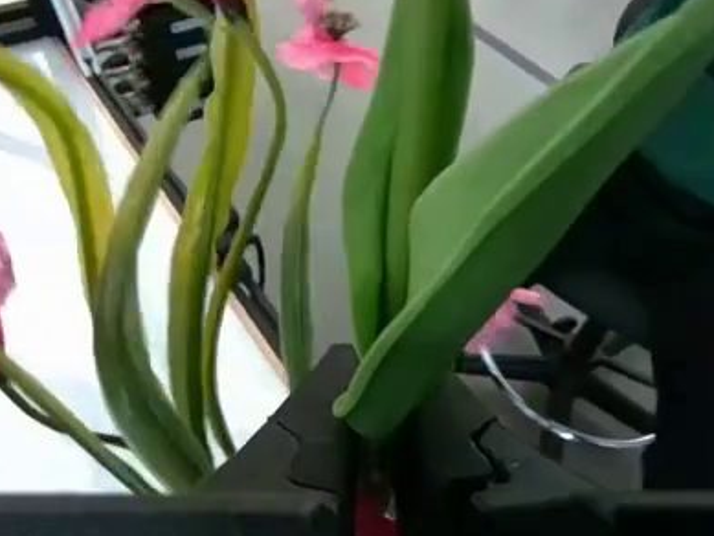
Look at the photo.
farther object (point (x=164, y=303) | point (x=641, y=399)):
point (x=641, y=399)
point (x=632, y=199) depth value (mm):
794
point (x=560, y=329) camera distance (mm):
1385
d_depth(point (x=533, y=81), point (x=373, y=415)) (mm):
2538
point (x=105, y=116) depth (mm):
621
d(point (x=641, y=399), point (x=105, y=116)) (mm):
1130
